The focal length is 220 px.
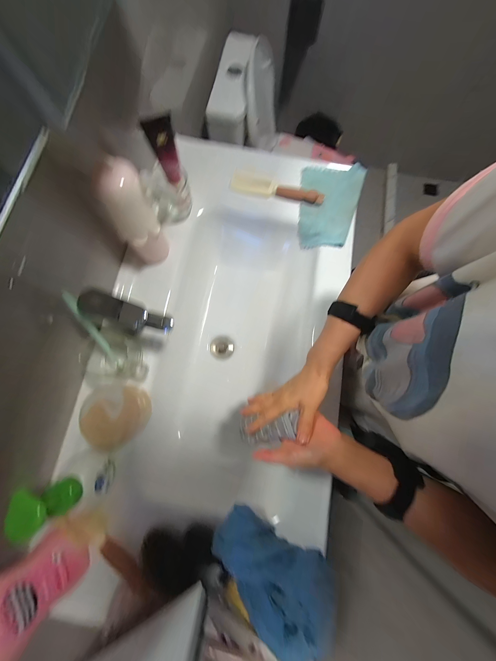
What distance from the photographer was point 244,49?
805mm

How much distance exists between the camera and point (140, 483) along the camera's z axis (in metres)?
0.402

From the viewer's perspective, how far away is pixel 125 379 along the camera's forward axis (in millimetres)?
448

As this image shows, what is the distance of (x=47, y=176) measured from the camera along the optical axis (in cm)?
43.1

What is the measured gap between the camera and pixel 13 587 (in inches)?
11.16

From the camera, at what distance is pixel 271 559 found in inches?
13.70

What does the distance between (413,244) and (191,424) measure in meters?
0.532

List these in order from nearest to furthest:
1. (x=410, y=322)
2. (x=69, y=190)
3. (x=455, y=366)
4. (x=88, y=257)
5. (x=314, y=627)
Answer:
(x=455, y=366)
(x=410, y=322)
(x=314, y=627)
(x=69, y=190)
(x=88, y=257)

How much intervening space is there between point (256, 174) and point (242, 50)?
680 millimetres

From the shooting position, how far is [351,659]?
1.255 feet

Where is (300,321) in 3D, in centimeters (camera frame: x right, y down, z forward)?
(14.3, -2.5, 60.7)

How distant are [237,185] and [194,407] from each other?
21.94 inches

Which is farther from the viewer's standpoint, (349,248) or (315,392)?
(349,248)

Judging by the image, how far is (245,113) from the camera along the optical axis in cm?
72.9

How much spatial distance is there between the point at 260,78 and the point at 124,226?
0.858 metres

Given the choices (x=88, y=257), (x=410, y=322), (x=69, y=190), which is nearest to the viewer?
(x=410, y=322)

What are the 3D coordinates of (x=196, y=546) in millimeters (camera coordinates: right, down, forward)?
(-88, 367, 382)

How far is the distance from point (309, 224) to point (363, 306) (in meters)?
0.325

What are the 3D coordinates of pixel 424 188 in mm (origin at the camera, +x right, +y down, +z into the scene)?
(1204, -970, 1530)

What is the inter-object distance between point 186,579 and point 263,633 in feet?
0.460

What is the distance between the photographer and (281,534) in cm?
40.3

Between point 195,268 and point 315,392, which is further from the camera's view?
point 195,268

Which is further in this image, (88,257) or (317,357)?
(88,257)
